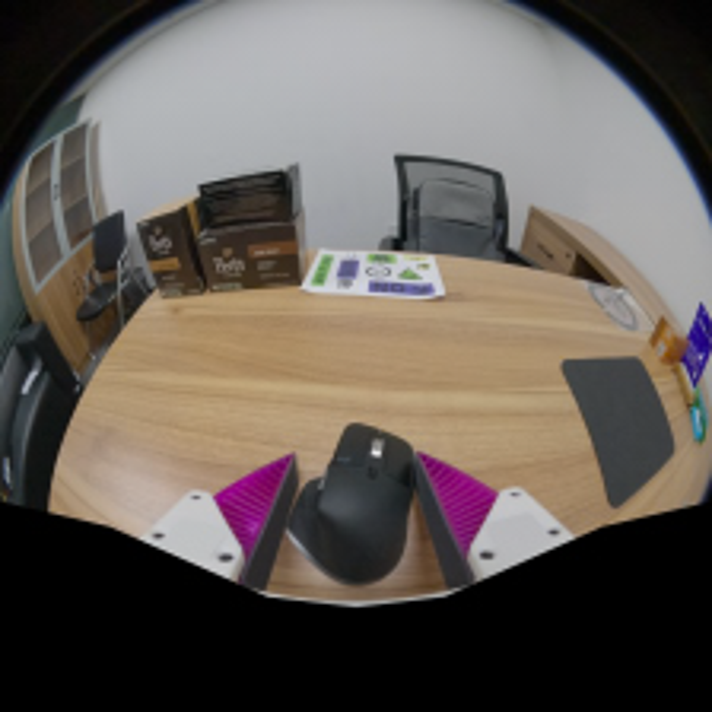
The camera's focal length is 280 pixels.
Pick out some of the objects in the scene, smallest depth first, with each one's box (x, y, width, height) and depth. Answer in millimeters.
brown cardboard box: [137, 197, 66, 99], 296 mm
brown cardboard box: [197, 213, 108, 79], 343 mm
white sticker sheet: [302, 248, 143, 51], 413 mm
black mesh office chair: [378, 156, 159, 111], 721 mm

